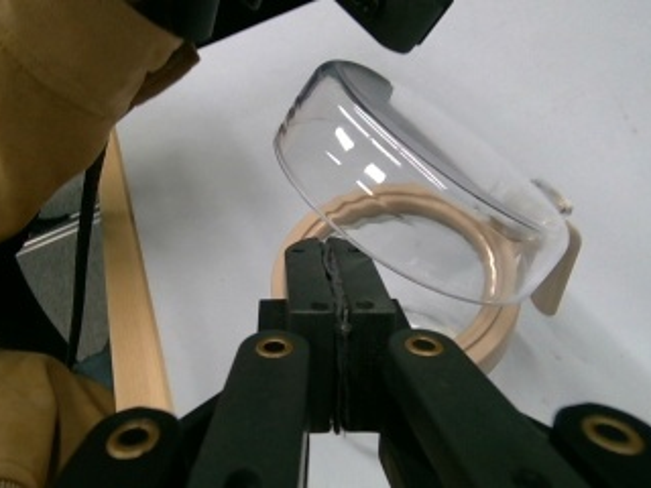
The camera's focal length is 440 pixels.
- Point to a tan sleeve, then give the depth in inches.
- (9,123), 8.0 inches
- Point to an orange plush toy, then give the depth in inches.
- not in this picture
